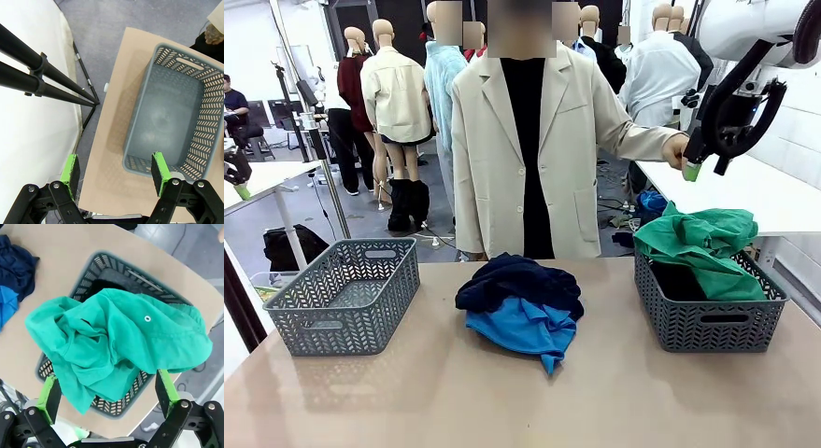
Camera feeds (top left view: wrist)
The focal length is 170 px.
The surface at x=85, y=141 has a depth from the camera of 53.9 inches.
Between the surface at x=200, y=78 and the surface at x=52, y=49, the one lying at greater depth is the surface at x=52, y=49.
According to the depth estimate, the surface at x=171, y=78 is 18.9 inches from the camera.
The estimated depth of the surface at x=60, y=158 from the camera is 42.6 inches.
